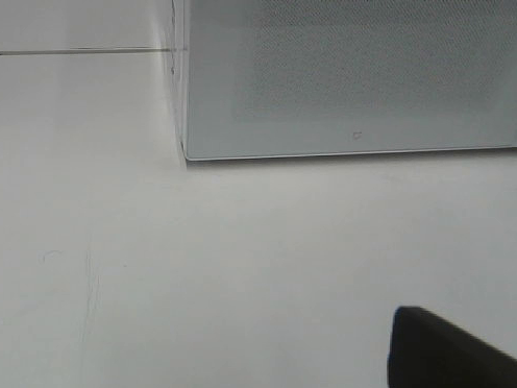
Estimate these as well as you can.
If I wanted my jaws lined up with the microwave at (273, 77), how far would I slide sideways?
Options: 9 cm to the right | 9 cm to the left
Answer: 9 cm to the right
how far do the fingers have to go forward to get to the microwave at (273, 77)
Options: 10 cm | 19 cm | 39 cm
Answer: 39 cm
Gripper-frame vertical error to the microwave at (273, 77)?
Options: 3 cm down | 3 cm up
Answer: 3 cm up
